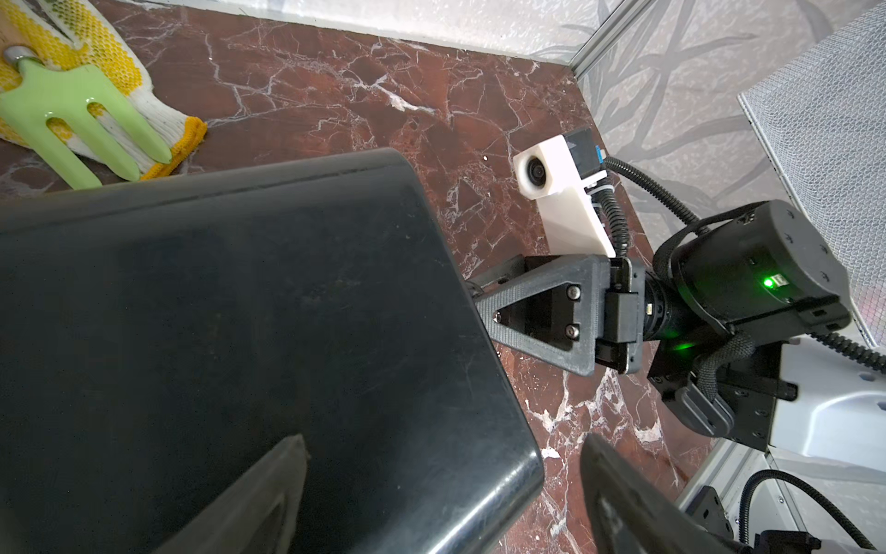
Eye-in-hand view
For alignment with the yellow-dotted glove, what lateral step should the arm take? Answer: 295 mm to the left
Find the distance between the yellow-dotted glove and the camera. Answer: approx. 261 mm
